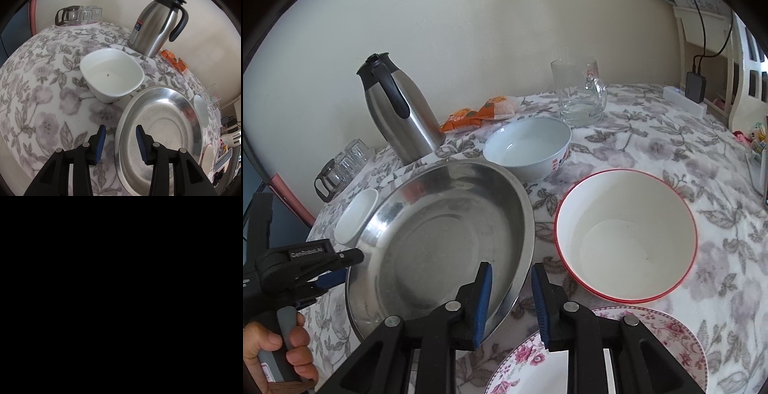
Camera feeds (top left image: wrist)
From the lens, the spot at <94, 138> is about 9 cm away.
The photo places the spot at <78, 103> at a depth of 17 cm.
The camera depth at the spot at <54, 111> is 15 cm.
The range from the camera to the spot at <47, 61> is 19 cm.
The distance from the camera to the spot at <116, 120> is 18 cm.
